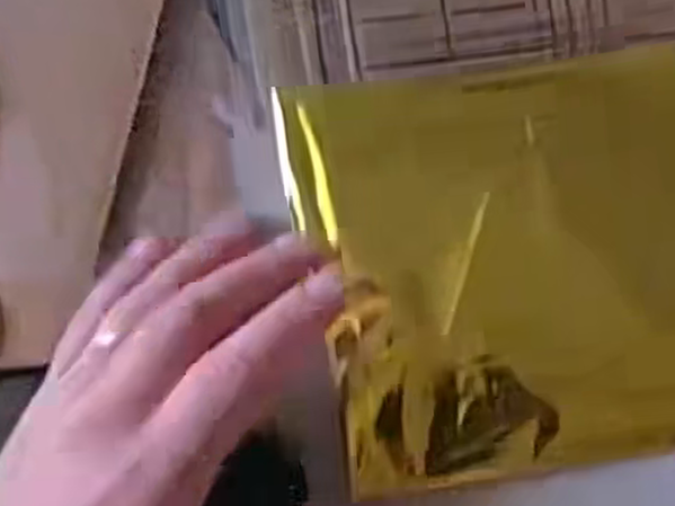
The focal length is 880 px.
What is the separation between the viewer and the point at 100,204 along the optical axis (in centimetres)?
29.6

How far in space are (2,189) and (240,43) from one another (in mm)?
90

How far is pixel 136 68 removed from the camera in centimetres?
30.2

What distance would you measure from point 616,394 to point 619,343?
0.059ft

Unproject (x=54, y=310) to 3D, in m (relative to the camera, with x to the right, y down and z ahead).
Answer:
(-0.089, 0.019, 0.290)

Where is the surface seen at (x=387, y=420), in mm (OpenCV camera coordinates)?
(16, 55, 282)

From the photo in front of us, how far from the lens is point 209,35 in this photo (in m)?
0.31

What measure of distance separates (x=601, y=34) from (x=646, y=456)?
0.15m

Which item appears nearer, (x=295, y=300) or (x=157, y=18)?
(x=295, y=300)

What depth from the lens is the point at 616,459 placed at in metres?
0.29

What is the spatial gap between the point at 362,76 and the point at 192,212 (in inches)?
2.88

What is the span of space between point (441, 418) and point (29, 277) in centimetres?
13.9

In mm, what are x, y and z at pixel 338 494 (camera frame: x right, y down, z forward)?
(0, 78, 277)

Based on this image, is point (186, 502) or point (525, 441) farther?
point (525, 441)

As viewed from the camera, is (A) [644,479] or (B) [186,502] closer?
(B) [186,502]

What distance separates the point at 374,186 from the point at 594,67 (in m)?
0.09

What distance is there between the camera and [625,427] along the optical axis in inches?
11.43

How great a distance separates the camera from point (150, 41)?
30.4 centimetres

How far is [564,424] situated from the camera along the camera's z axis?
11.49 inches

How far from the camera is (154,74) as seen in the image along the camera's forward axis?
0.30 meters

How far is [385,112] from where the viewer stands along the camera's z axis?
11.95 inches
